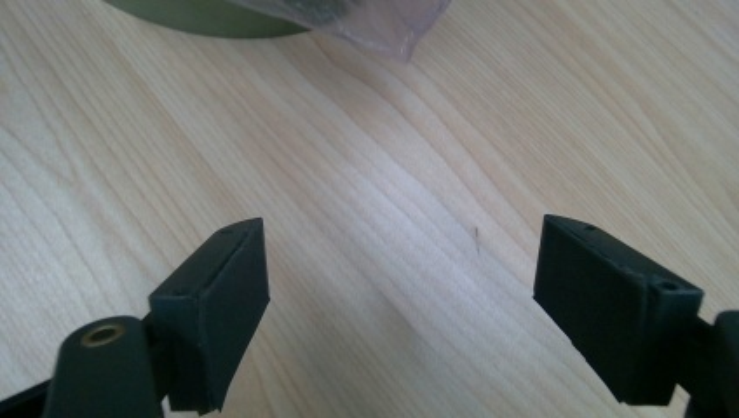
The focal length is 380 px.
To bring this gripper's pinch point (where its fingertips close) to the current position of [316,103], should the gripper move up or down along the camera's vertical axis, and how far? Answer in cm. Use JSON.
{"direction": "up", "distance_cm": 5.0}

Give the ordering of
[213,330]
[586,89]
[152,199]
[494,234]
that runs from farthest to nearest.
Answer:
1. [586,89]
2. [494,234]
3. [152,199]
4. [213,330]

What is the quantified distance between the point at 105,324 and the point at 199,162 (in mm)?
85

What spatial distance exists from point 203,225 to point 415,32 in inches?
5.20

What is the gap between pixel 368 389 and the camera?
12.5cm

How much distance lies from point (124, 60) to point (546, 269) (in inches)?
6.37

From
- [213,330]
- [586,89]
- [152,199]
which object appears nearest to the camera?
[213,330]

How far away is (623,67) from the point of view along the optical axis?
0.701 feet

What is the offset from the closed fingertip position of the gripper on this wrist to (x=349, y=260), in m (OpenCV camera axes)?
(-0.016, 0.012, 0.026)

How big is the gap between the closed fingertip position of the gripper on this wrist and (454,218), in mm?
49

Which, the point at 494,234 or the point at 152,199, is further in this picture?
the point at 494,234

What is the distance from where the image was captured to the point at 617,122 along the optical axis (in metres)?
0.197

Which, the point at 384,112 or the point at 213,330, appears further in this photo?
the point at 384,112

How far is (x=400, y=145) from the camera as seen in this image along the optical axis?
15.9cm

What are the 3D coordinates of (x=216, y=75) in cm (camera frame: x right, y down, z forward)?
(-6.0, -5.3, 15.0)

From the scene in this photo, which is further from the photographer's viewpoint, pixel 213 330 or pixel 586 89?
pixel 586 89

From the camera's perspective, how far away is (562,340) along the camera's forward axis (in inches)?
5.81

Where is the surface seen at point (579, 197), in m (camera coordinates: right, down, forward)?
(0.097, -0.005, 0.173)

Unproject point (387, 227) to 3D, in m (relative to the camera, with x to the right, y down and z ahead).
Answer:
(0.007, 0.007, 0.146)

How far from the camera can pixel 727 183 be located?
201mm

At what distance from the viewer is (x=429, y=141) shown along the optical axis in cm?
16.4

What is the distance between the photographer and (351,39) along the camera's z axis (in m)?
0.168

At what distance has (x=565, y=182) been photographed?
17.4 centimetres

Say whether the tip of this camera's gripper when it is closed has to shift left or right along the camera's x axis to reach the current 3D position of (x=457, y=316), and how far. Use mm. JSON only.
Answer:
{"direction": "right", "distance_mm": 24}

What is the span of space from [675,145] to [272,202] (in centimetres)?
21.2

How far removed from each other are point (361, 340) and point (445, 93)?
115mm

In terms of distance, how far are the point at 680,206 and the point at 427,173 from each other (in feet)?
0.441
